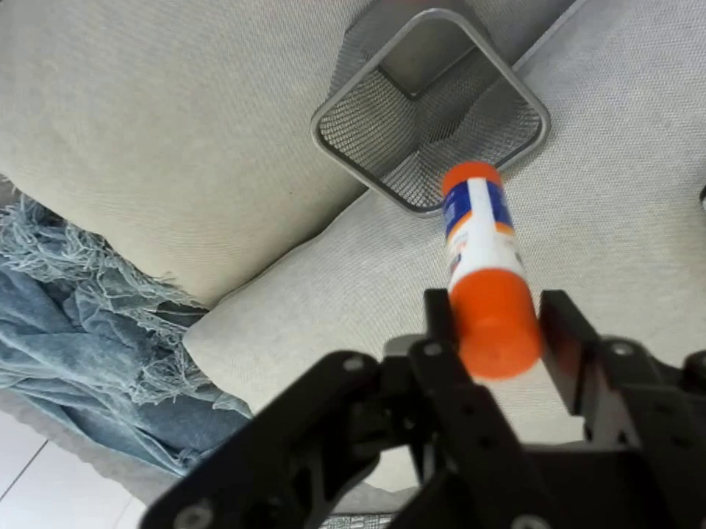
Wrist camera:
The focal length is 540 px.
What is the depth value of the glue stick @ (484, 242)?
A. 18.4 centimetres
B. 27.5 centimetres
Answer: A. 18.4 centimetres
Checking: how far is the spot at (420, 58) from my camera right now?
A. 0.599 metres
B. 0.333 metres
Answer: B. 0.333 metres
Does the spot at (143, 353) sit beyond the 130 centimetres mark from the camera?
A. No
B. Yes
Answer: A. No
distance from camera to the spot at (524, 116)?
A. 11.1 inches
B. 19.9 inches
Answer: A. 11.1 inches
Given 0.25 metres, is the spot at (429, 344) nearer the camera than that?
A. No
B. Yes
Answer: B. Yes
